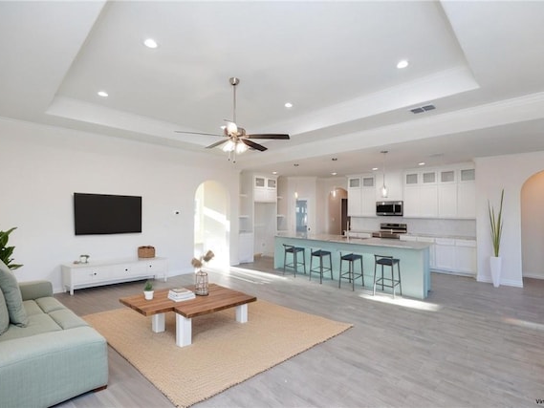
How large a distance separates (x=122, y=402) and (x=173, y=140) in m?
4.88

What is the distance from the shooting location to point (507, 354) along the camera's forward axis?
10.6ft

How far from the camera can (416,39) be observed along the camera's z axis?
3.03 m

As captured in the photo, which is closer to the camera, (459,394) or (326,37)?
(459,394)

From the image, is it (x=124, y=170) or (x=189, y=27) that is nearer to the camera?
(x=189, y=27)

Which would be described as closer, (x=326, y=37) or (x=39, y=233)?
(x=326, y=37)

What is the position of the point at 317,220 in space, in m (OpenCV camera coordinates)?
(1.59, 0.56, 10.45)

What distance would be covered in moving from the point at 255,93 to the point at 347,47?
1.59 meters

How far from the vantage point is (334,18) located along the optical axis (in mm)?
2732

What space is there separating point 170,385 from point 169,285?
3.82 m

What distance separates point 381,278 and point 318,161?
117 inches

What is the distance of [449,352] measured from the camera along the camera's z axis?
10.8 feet

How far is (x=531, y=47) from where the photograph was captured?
9.27 feet

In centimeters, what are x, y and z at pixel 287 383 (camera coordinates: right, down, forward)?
(14, 161, 270)

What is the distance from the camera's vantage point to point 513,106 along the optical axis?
13.1ft

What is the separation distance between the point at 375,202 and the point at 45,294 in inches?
313

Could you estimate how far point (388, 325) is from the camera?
4048mm

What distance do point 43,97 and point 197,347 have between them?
385 cm

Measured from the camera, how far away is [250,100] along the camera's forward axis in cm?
468

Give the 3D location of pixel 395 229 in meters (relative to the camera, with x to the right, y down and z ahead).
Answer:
(3.55, 0.74, 8.65)

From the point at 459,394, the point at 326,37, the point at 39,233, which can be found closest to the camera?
the point at 459,394

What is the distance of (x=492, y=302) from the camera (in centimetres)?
504

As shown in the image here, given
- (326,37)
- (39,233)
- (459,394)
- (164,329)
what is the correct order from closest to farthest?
(459,394)
(326,37)
(164,329)
(39,233)
